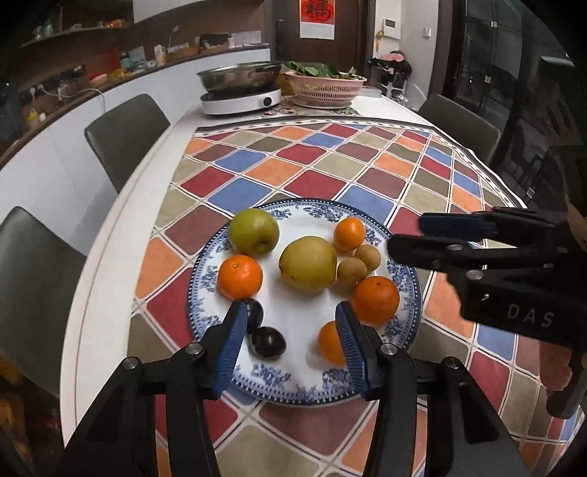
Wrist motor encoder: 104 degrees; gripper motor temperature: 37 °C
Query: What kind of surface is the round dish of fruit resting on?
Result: It is resting on a table topped with multicoloured square tiles.
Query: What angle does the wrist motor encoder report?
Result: 104 degrees
Query: is pixel x=226, y=184 closer than 60 centimeters to the camera
Result: Yes.
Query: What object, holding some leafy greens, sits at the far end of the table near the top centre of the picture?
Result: Basket
Query: distance from camera to pixel x=106, y=210?
Result: It's roughly 76.3 centimeters from the lens.
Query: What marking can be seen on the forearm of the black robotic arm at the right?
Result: Light-coloured lettering
Query: Can you estimate how far the steel pan at x=238, y=79 is from pixel x=311, y=350?
Result: Around 61.3 centimeters.
Query: Which object has the greater depth, the blue-patterned white plate at x=294, y=382 or the steel pan at x=238, y=79?
Result: The steel pan is deeper.
